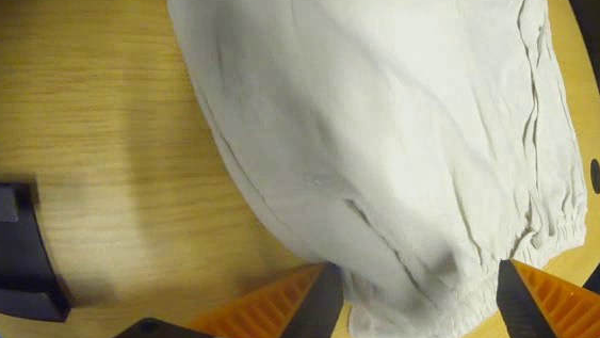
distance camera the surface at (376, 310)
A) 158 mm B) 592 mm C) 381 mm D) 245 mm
A) 158 mm

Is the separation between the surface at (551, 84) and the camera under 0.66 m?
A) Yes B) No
A) Yes

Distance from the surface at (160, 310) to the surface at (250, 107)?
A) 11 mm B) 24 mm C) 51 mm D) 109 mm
D) 109 mm

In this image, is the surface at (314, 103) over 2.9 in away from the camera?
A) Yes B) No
A) Yes

